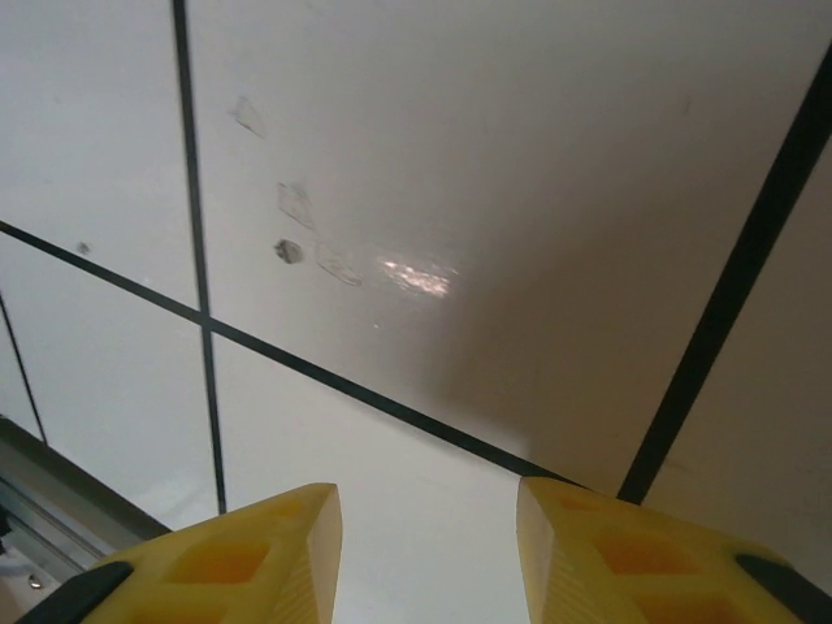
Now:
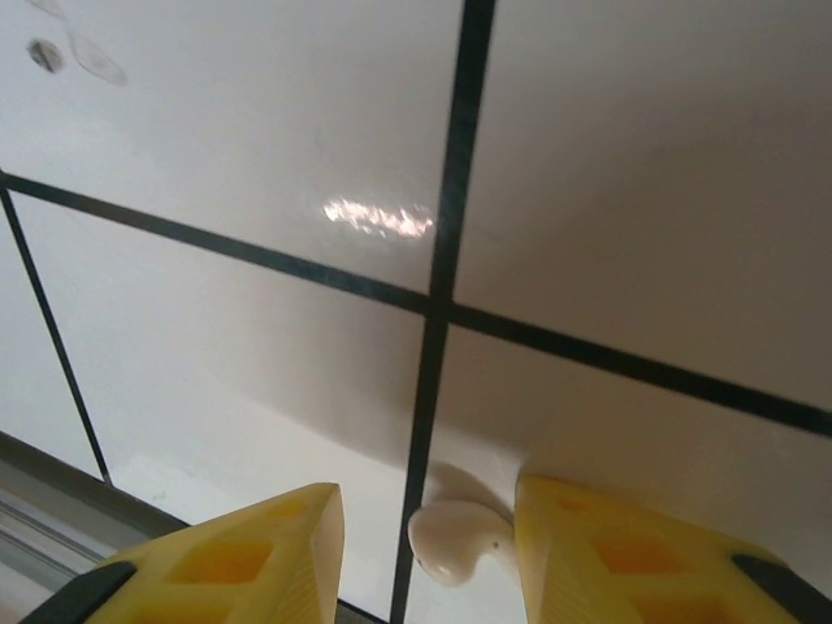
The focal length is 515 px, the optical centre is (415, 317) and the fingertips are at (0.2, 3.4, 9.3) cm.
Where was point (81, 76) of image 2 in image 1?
[317, 271]
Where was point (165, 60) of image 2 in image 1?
[404, 279]
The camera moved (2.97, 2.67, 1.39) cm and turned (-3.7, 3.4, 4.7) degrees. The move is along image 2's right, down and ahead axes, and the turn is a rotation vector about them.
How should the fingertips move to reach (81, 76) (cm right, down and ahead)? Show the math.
Match in image 1: (317, 271)
Lens distortion: small
Corrected for the turn = (317, 271) rotated by (3.7, -3.4, -4.7) degrees = (279, 246)
Shift in x = 279 − 81 = 198 px
Pixels from centre = 279 − 415 = -136 px
Depth = (focal length × move right − pixels from centre × move ahead) / shift = (515 × 2.97 − (-136) × 1.39) / 198 = (1529.55 − (-189.04)) / 198 = 1718.59 / 198 = 8.7 cm
Right of the camera = (x − centre x) × depth / focal length = (81 − 415) × 8.7 / 515 = -5.6 cm
Down from the camera = (y − centre y) × depth / focal length = (76 − 317) × 8.7 / 515 = -4.1 cm
From the fingertips = (right, down, depth) − fingertips = (-5.6, -4.1, 8.7) − (0.2, 3.4, 9.3) = (-5.8, -7.5, -0.6) cm
If I closed now, would that point be between the fingertips? no
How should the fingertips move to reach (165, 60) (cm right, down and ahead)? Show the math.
Match in image 1: (404, 279)
Lens distortion: small
Corrected for the turn = (404, 279) rotated by (3.7, -3.4, -4.7) degrees = (369, 248)
Shift in x = 369 − 165 = 204 px
Pixels from centre = 369 − 415 = -46 px
Depth = (focal length × move right − pixels from centre × move ahead) / shift = (515 × 2.97 − (-46) × 1.39) / 204 = (1529.55 − (-63.94)) / 204 = 1593.49 / 204 = 7.8 cm
Right of the camera = (x − centre x) × depth / focal length = (165 − 415) × 7.8 / 515 = -3.8 cm
Down from the camera = (y − centre y) × depth / focal length = (60 − 317) × 7.8 / 515 = -3.9 cm
From the fingertips = (right, down, depth) − fingertips = (-3.8, -3.9, 7.8) − (0.2, 3.4, 9.3) = (-4.0, -7.3, -1.5) cm
If I closed now, would that point be between the fingertips? no
